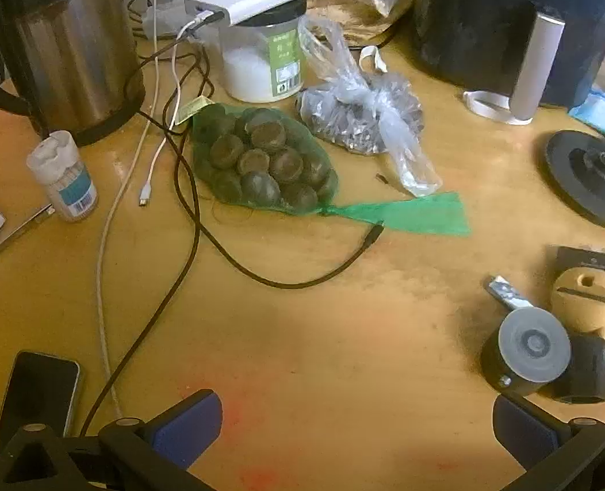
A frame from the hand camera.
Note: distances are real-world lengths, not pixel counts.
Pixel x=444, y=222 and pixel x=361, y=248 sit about 7.9 centimetres from each other.
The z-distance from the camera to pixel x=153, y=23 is 52.3 centimetres.
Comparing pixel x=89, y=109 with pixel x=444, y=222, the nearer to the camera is pixel x=444, y=222.
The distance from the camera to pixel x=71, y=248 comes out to 35.0 centimetres.
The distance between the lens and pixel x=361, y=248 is 33.3 centimetres.
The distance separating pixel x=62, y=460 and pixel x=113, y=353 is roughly 24.4 centimetres.
